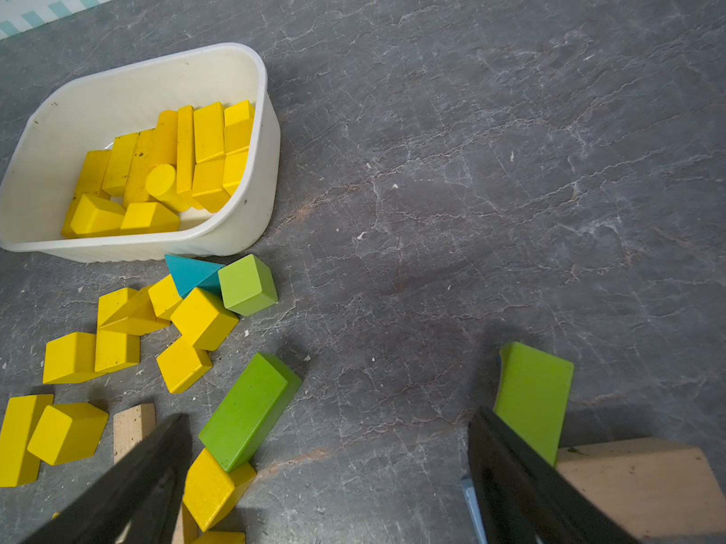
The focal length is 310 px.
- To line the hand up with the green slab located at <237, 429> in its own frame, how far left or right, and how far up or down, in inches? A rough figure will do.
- Move 2 in left and 3 in down.
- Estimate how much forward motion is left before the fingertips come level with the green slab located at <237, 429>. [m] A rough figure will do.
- Around 0.06 m forward.
